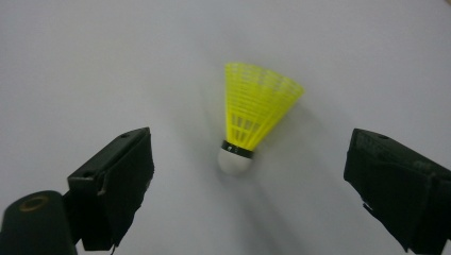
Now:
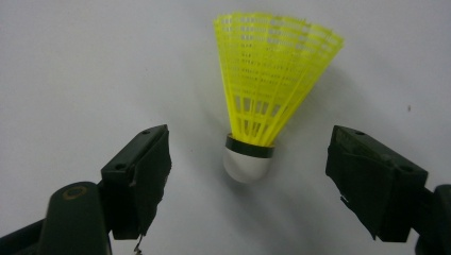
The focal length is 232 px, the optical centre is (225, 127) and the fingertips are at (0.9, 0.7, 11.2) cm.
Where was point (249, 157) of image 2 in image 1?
[237, 155]
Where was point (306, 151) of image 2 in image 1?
[278, 160]
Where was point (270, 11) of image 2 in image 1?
[261, 65]
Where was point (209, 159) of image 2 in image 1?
[206, 156]
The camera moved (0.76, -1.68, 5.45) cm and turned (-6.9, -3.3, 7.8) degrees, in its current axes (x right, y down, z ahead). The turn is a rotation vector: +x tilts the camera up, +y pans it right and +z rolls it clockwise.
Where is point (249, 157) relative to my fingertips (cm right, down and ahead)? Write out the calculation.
Same point in image 1: (237, 155)
Lens distortion: small
Corrected for the turn = (237, 155) rotated by (6.9, 3.3, -7.8) degrees = (252, 124)
Parallax in y = 124 − 157 = -33 px
Pixels from centre = 124 − 127 = -3 px
Depth = (focal length × move down − pixels from centre × move ahead) / parallax = (232 × (-1.68) − (-3) × 5.45) / (-33) = (-389.76 − (-16.35)) / (-33) = -373.41 / (-33) = 11.3 cm
Right of the camera = (x − centre x) × depth / focal length = (249 − 225) × 11.3 / 232 = 1.2 cm
Down from the camera = (y − centre y) × depth / focal length = (157 − 127) × 11.3 / 232 = 1.5 cm
From the fingertips = (right, down, depth) − fingertips = (1.2, 1.5, 11.3) − (0.9, 0.7, 11.2) = (0.3, 0.8, 0.1) cm
Between the fingers? yes
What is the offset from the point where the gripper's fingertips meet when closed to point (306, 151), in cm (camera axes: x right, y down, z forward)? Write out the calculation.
Same point in image 1: (278, 160)
Lens distortion: small
Corrected for the turn = (278, 160) rotated by (6.9, 3.3, -7.8) degrees = (294, 124)
Parallax in y = 124 − 151 = -27 px
Pixels from centre = 124 − 127 = -3 px
Depth = (focal length × move down − pixels from centre × move ahead) / parallax = (232 × (-1.68) − (-3) × 5.45) / (-27) = (-389.76 − (-16.35)) / (-27) = -373.41 / (-27) = 13.8 cm
Right of the camera = (x − centre x) × depth / focal length = (306 − 225) × 13.8 / 232 = 4.8 cm
Down from the camera = (y − centre y) × depth / focal length = (151 − 127) × 13.8 / 232 = 1.4 cm
From the fingertips = (right, down, depth) − fingertips = (4.8, 1.4, 13.8) − (0.9, 0.7, 11.2) = (3.9, 0.7, 2.6) cm
Between the fingers? no
